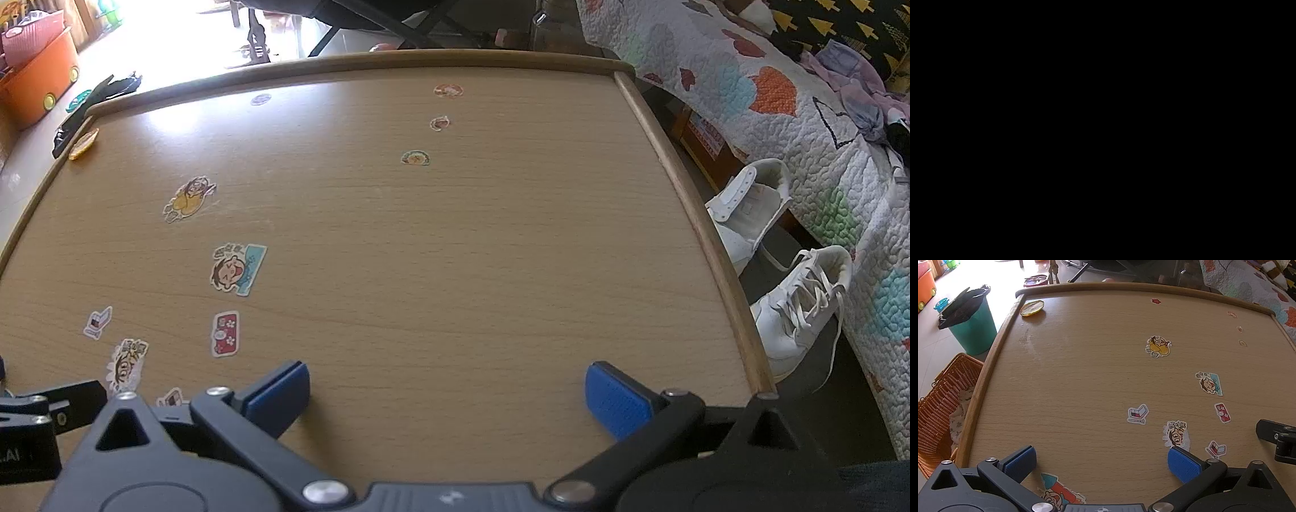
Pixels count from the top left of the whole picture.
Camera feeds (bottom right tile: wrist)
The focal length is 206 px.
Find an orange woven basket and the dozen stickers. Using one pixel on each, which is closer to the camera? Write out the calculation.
Orange woven basket: pixel (928, 418), depth ≈ 53.7 cm
Dozen stickers: pixel (1158, 347), depth ≈ 21.3 cm
Compare the depths: 21.3 < 53.7
Closer to the camera: dozen stickers
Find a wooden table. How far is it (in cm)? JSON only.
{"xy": [1079, 375], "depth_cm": 19.3}
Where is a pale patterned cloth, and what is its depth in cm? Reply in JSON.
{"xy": [959, 413], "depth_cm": 65.2}
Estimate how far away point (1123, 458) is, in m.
0.151
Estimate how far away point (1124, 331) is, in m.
0.227
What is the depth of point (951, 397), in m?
0.608
